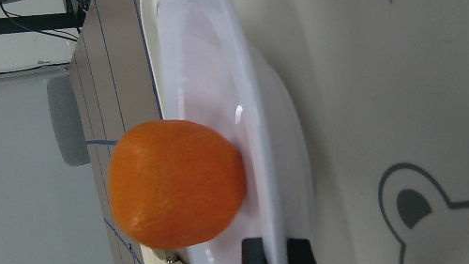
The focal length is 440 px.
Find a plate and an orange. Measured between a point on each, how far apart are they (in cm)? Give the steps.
Plate: pixel (193, 43), depth ≈ 24.1 cm
Orange: pixel (177, 184), depth ≈ 17.4 cm
Offset in the image plane ≈ 6.6 cm
Depth offset = 24.1 − 17.4 = 6.7 cm
Distance = √(offset in the image plane² + depth offset²) = √(6.6² + 6.7²) = 9.4 cm
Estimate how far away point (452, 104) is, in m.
0.136
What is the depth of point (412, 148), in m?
0.154
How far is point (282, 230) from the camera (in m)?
0.125
